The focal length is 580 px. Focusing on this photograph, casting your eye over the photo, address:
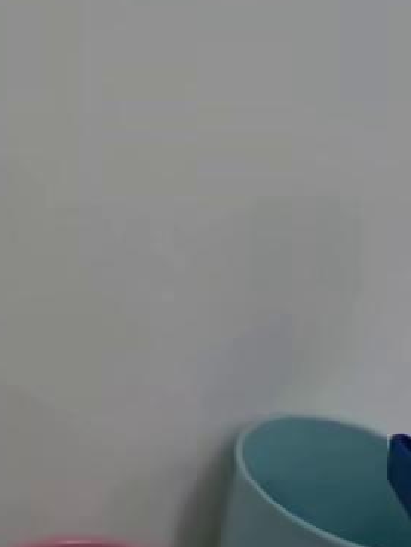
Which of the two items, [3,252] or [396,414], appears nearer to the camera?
[3,252]

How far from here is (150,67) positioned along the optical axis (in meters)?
0.351

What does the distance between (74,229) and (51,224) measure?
1.4cm

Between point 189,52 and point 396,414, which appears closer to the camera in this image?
point 189,52

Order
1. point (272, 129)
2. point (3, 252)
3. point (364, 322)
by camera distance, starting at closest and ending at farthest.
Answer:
1. point (3, 252)
2. point (272, 129)
3. point (364, 322)

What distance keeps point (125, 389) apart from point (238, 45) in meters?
0.232

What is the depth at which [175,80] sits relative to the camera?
358 millimetres

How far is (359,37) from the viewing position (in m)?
0.414

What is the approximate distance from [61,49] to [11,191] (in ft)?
0.279

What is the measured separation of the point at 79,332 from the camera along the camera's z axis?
1.166 ft

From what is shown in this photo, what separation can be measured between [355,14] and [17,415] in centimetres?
34.8

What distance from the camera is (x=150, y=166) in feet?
1.175

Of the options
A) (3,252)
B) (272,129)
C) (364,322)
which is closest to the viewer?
(3,252)

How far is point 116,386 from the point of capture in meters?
0.378

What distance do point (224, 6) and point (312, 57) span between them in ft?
0.230

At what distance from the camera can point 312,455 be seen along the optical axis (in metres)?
0.480

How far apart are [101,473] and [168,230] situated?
173mm

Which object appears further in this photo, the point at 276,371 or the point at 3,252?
the point at 276,371

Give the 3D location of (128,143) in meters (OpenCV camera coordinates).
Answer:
(-0.047, -0.078, 0.350)

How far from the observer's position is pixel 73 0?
328 millimetres

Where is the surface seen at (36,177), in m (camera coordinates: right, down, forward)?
(-0.097, -0.055, 0.331)

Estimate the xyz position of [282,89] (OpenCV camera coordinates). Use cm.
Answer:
(5.0, -12.1, 39.1)

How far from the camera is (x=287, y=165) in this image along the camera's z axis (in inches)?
15.98
